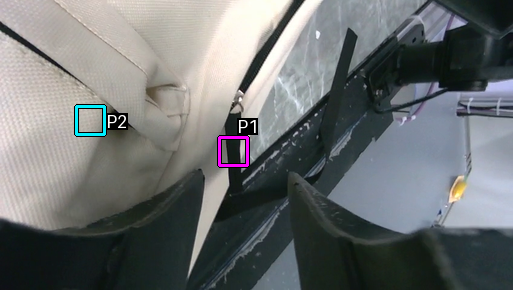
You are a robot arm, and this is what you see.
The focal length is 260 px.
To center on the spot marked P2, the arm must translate left.
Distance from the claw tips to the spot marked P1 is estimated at 29 mm.
